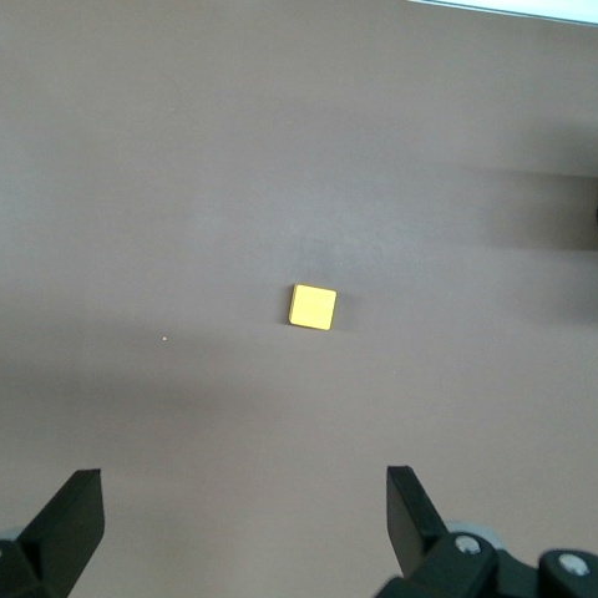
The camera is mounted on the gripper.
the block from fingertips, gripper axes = right by 5.9 cm; up by 0.2 cm; forward by 43.4 cm
